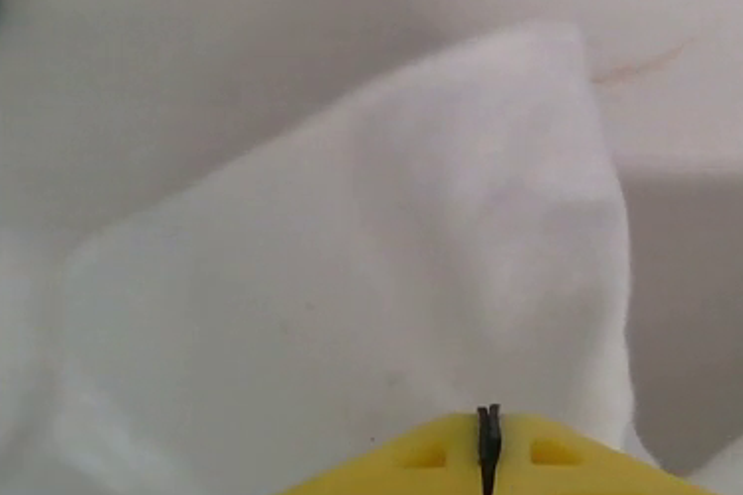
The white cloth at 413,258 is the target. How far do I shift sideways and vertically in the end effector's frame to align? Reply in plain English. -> The gripper should go 1.8 cm left and 3.1 cm down.
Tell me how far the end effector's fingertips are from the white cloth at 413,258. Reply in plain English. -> The gap is 9.9 cm.
